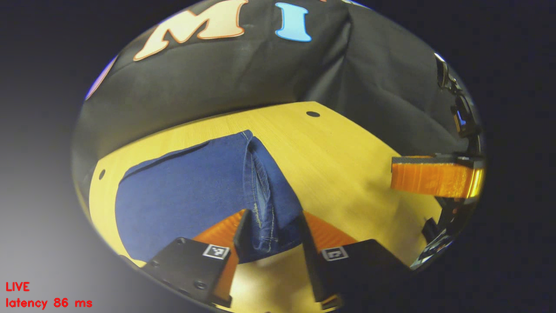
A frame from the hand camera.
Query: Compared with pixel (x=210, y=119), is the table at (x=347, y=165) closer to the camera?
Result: yes
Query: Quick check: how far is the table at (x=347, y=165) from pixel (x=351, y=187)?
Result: 7.0 centimeters
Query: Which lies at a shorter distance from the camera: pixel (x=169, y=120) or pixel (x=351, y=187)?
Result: pixel (x=351, y=187)
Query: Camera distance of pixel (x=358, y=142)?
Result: 37.4 centimeters
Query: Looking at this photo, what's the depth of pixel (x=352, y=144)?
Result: 36.5 centimeters
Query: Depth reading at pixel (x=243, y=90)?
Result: 40.8 centimeters
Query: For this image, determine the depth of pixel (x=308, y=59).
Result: 41.5 centimeters
